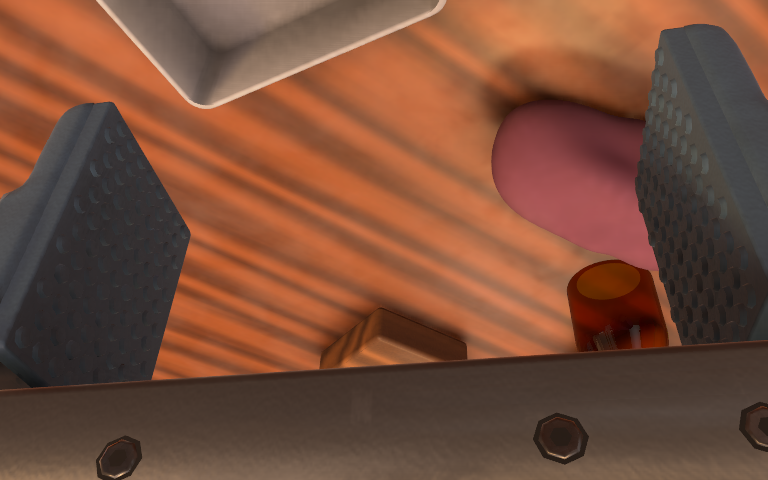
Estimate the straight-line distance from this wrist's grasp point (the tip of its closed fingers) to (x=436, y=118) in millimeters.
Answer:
254

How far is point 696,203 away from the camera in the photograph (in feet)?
0.324

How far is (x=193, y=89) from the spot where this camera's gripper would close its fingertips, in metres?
0.211

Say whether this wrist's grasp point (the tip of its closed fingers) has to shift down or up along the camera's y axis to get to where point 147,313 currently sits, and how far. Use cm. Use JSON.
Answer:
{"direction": "down", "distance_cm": 3.2}

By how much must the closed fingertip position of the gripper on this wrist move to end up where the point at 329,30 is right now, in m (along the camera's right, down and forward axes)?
(-0.025, -0.075, 0.171)

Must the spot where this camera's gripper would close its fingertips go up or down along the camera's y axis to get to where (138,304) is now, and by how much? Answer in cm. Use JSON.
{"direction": "down", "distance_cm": 3.0}

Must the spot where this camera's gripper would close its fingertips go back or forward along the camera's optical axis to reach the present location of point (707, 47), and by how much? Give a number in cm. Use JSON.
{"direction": "back", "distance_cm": 2.7}

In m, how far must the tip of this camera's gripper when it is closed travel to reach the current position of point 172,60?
0.210

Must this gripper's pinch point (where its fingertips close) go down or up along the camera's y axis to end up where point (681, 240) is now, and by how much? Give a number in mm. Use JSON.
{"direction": "down", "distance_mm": 18}

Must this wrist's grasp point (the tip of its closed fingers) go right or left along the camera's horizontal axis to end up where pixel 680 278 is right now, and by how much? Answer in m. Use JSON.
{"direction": "right", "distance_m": 0.047}

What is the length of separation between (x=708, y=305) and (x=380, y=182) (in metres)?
0.329

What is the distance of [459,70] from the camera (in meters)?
0.353

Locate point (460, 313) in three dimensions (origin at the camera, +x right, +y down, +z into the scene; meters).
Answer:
(0.060, 0.057, 0.526)

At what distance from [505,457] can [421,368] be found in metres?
0.012

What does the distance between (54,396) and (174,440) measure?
0.054ft

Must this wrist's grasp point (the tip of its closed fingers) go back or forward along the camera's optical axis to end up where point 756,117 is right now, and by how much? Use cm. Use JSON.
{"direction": "back", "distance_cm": 3.8}

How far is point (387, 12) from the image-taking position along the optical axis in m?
0.286

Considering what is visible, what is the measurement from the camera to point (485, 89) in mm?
361

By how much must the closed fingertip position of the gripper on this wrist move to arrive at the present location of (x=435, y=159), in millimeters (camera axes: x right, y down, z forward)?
(30, -30, 272)

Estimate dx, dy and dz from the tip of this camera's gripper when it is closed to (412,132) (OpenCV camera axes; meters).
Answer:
(0.015, -0.044, 0.256)
